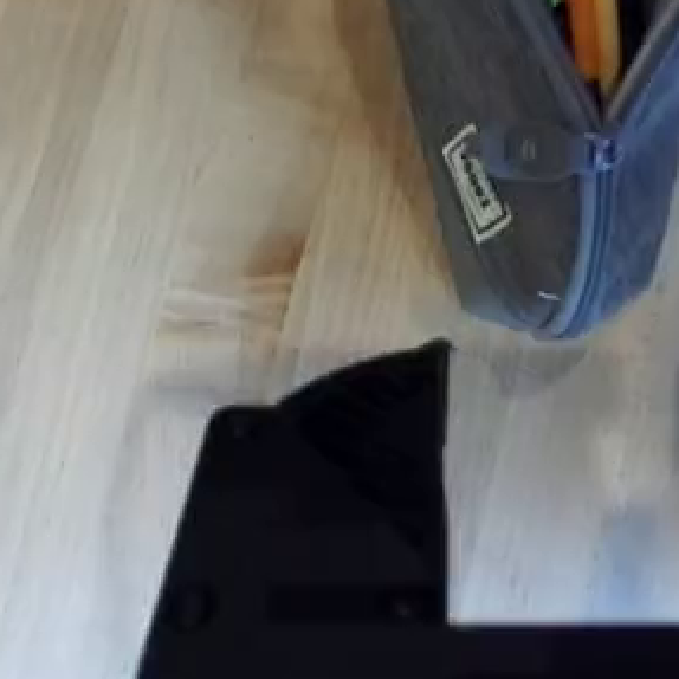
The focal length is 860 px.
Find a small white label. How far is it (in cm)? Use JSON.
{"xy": [490, 216], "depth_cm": 29.6}
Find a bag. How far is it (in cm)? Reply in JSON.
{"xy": [552, 166], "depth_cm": 26.1}
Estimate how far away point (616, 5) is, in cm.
31.4
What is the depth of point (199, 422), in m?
0.33
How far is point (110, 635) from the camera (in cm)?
31.7
